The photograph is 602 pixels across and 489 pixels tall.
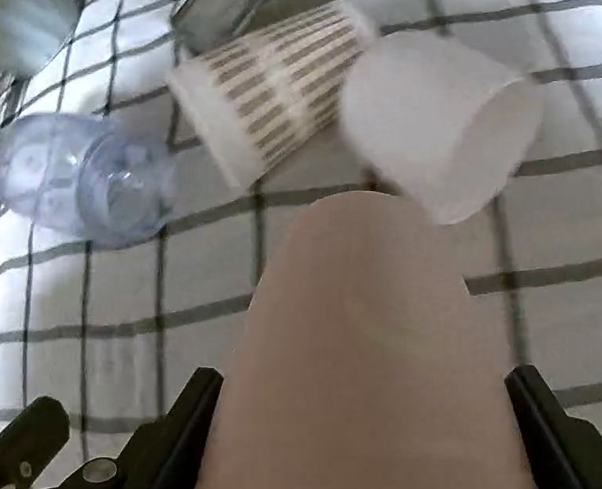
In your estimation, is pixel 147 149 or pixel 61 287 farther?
pixel 61 287

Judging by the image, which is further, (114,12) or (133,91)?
(114,12)

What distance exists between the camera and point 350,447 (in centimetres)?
7.2

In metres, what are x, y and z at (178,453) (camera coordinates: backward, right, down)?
(-0.082, -0.024, 0.039)

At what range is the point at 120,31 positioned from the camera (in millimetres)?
356

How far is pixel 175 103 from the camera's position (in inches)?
11.74

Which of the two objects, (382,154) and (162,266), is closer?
(382,154)

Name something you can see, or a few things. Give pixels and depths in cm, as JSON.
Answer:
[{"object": "pink cup", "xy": [358, 384], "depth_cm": 8.1}, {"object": "frosted cup", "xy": [436, 126], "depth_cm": 15.8}]

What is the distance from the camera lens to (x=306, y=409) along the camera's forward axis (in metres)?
0.080

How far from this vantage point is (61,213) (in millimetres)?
229

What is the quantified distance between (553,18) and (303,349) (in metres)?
0.244

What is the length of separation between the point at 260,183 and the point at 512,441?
196 mm

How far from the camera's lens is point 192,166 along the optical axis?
0.895 ft

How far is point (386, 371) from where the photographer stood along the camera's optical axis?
0.082 metres

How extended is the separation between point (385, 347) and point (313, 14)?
0.586 ft

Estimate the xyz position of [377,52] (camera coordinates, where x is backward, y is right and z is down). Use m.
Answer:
(-0.183, 0.030, -0.078)

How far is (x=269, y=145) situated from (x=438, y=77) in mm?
80

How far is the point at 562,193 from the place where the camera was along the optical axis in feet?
0.637
